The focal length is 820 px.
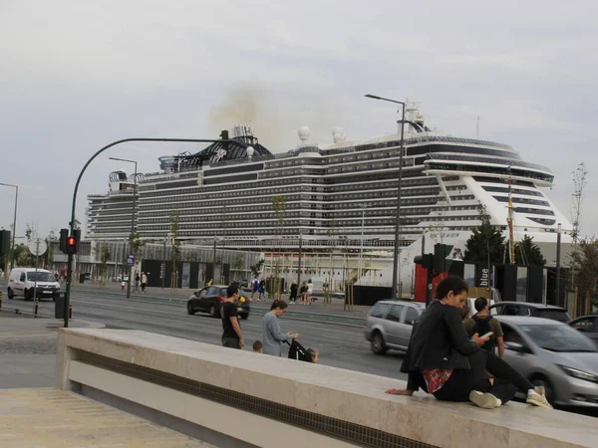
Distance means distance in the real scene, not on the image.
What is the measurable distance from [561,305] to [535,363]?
31153 millimetres

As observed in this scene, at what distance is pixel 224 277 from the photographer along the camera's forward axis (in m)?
76.7

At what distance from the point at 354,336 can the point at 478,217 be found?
5313 centimetres

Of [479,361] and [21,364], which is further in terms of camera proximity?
[21,364]

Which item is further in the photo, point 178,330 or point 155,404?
point 178,330

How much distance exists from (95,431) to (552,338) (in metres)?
7.67

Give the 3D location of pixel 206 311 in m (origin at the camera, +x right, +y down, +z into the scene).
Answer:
(-3.83, 3.63, 34.00)

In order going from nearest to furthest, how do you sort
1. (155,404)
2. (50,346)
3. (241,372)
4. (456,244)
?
(241,372), (155,404), (50,346), (456,244)

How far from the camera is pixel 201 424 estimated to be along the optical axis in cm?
701

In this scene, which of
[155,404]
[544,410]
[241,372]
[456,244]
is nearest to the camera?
[544,410]

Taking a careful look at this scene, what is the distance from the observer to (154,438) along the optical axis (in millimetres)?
7121

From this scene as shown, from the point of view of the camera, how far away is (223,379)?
668 centimetres

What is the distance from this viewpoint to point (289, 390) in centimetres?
591

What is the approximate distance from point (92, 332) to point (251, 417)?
12.7 ft

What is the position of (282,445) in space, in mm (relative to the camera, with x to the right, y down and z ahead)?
(-121, 1631, 6016)

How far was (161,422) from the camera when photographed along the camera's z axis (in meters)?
7.72

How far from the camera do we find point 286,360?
7.57 m

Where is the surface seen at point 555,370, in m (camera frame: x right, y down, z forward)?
(3.62, 2.07, 11.53)

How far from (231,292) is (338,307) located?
133 feet

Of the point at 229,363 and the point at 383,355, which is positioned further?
the point at 383,355

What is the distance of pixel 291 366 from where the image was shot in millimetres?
6922

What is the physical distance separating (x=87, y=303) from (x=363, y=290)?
20784 millimetres

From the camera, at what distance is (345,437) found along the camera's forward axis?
215 inches
